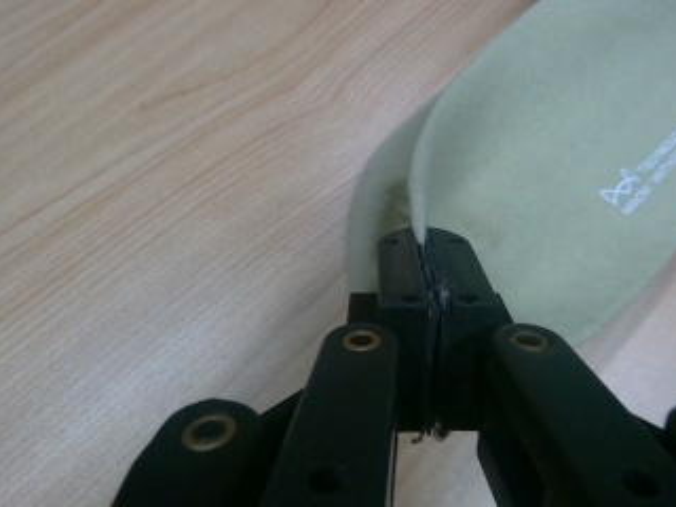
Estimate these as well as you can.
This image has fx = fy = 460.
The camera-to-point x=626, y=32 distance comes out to 0.137m.
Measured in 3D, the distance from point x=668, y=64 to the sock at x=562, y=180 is 0.062m.
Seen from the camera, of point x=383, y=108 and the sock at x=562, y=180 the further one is point x=383, y=108.
